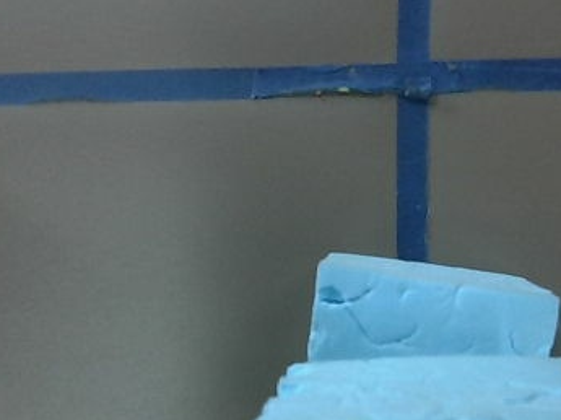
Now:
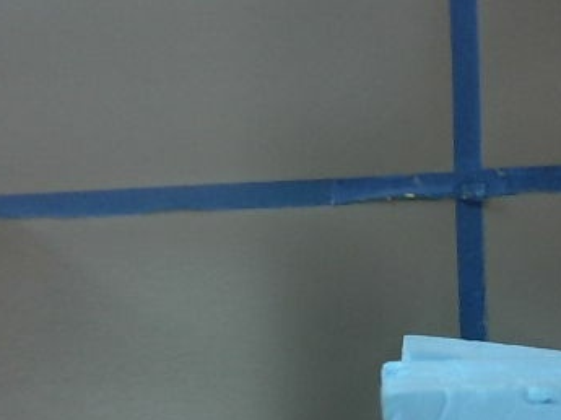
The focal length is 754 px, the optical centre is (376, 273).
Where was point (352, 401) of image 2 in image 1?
[272, 329]
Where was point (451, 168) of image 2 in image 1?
[393, 60]
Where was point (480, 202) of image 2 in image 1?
[425, 100]
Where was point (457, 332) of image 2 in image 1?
[393, 251]
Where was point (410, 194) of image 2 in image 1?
[344, 88]
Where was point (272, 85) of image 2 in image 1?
out of view
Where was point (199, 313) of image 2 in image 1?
[95, 223]
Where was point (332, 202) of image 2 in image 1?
[253, 96]
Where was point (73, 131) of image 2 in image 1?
out of view
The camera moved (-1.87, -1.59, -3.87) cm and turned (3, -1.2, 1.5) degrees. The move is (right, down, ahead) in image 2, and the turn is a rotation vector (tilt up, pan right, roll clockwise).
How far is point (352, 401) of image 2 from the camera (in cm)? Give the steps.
In image 1: (272, 329)
Lens distortion: small
With the camera's turn undone = (272, 329) rotated by (-3, 1.2, -1.5) degrees = (290, 371)
Shift in x = 290 − 352 = -62 px
Pixels from centre = 290 − 376 = -86 px
Depth = (focal length × move right − pixels from centre × move ahead) ÷ shift = (754 × (-1.87) − (-86) × (-3.87)) ÷ (-62) = (-1409.98 − 332.82) ÷ (-62) = -1742.8 ÷ (-62) = 28.1 cm
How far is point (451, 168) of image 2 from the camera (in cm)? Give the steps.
In image 1: (393, 60)
Lens distortion: small
With the camera's turn undone = (393, 60) rotated by (-3, 1.2, -1.5) degrees = (403, 101)
Shift in y = 101 − 168 = -67 px
Pixels from centre = 101 − 273 = -172 px
Depth = (focal length × move down − pixels from centre × move ahead) ÷ shift = (754 × (-1.59) − (-172) × (-3.87)) ÷ (-67) = (-1198.86 − 665.64) ÷ (-67) = -1864.5 ÷ (-67) = 27.8 cm
